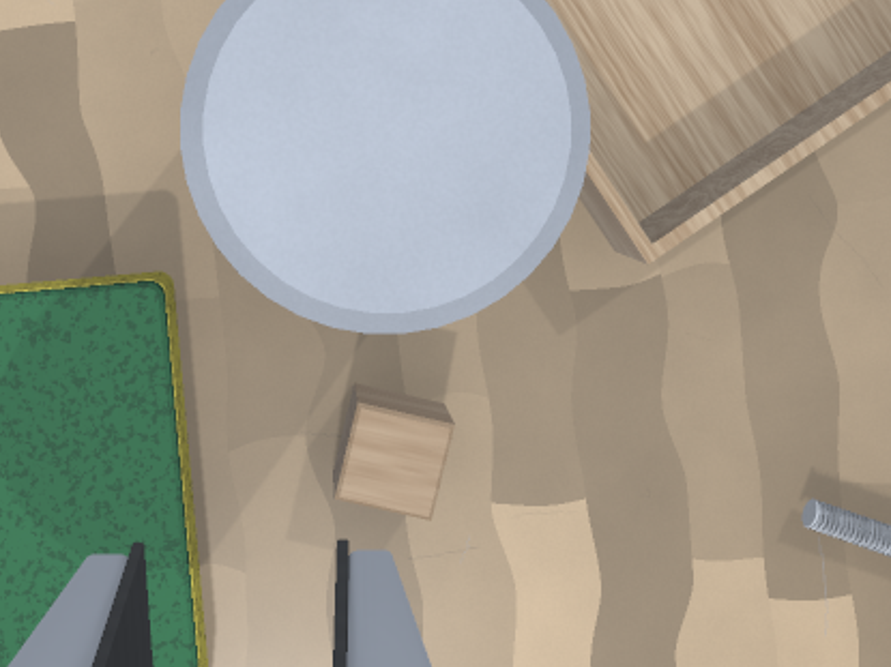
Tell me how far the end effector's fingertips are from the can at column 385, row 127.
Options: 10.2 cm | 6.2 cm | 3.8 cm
10.2 cm
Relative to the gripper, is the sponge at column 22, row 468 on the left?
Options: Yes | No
Yes
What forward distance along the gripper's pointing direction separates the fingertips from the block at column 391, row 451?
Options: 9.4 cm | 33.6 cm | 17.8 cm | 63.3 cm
17.8 cm
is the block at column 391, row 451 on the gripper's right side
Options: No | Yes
Yes
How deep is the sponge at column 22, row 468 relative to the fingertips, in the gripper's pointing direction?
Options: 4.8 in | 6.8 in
6.8 in
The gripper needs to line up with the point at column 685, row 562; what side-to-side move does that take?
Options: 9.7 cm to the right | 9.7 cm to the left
9.7 cm to the right
